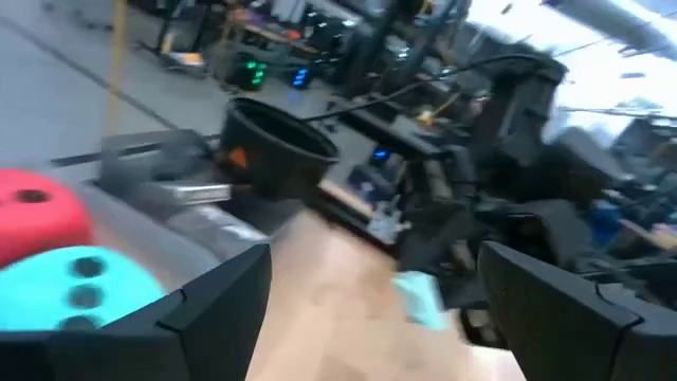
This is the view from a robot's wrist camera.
Is the red die at (46, 221) sitting left or right of the fingertips?
Answer: left
how far forward must the claw go to be level with the red die at (46, 221)
Answer: 10.2 cm
